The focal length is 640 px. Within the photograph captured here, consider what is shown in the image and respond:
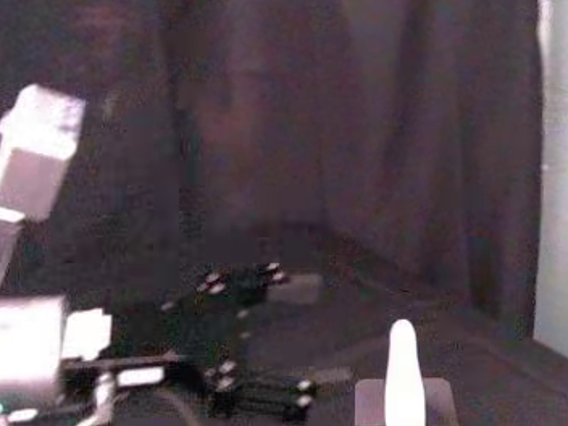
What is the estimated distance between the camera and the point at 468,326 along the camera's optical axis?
604mm

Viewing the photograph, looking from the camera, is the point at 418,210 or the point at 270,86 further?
the point at 418,210

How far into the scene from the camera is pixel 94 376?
0.36 metres

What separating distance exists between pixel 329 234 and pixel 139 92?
30.4 centimetres

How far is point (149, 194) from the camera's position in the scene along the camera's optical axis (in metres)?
0.83

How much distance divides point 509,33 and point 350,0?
0.712 ft

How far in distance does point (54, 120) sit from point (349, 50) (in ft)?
1.99

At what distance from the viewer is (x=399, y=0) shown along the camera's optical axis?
0.81m

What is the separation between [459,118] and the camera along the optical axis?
86.5 centimetres

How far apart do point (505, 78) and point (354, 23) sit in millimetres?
220

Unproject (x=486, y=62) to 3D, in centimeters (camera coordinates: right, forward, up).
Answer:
(27.6, 82.9, 20.5)

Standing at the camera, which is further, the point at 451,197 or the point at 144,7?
the point at 451,197

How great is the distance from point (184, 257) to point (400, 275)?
0.27 meters

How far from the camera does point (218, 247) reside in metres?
0.83

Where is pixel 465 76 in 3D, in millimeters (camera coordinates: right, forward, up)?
(250, 842, 188)

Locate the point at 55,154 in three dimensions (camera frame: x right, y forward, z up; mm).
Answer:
(-93, 271, 25)

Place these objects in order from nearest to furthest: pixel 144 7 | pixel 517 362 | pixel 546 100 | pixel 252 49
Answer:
pixel 517 362 → pixel 144 7 → pixel 252 49 → pixel 546 100

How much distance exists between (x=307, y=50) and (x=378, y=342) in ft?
1.34

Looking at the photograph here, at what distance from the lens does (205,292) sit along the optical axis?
40.7 centimetres

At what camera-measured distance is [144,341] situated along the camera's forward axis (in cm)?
37.5

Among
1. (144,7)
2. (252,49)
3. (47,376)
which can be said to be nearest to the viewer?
(47,376)

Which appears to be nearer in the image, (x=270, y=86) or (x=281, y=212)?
(x=270, y=86)

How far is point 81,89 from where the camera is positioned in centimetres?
75.5
